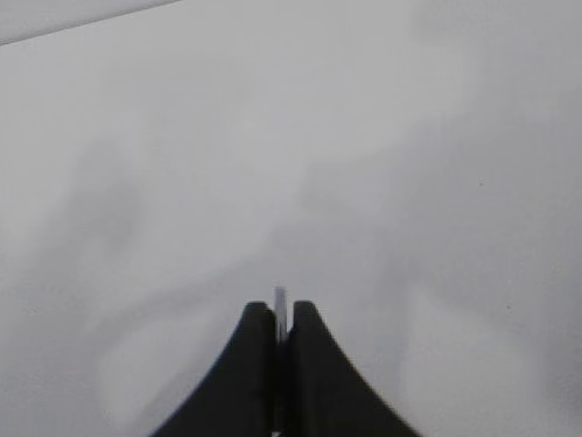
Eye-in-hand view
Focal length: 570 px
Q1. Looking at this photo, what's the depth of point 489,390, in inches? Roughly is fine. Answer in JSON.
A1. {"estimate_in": 9}

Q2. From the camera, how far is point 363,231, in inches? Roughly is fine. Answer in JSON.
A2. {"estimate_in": 11}

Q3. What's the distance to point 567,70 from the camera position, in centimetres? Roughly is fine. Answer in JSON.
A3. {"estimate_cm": 26}

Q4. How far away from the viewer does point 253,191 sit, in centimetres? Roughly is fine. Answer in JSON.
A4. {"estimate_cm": 31}

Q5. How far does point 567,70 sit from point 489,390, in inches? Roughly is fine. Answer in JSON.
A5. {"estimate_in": 6}

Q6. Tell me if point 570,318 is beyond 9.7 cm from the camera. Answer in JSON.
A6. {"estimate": true}

